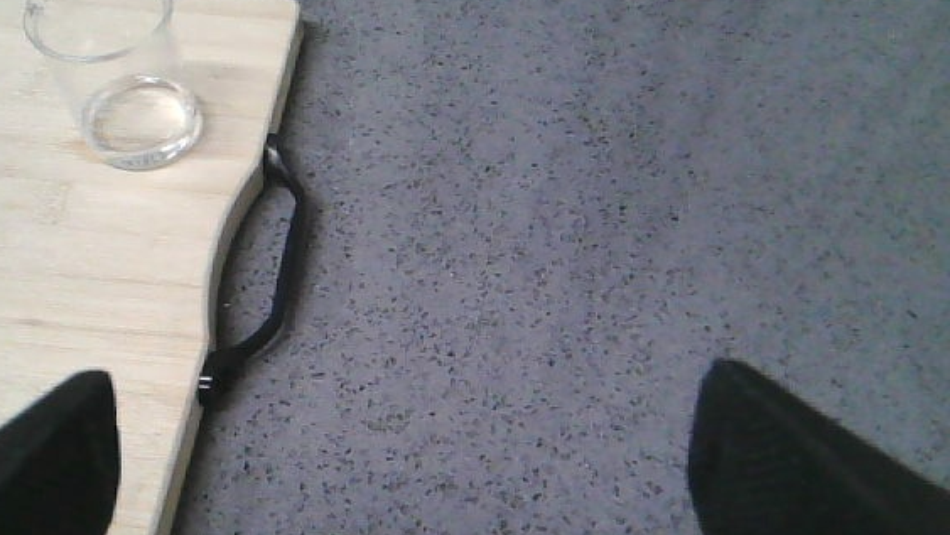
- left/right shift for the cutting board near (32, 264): Left: 13 cm.
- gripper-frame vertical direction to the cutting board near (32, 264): Down.
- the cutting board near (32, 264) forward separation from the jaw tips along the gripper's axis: 17 cm.
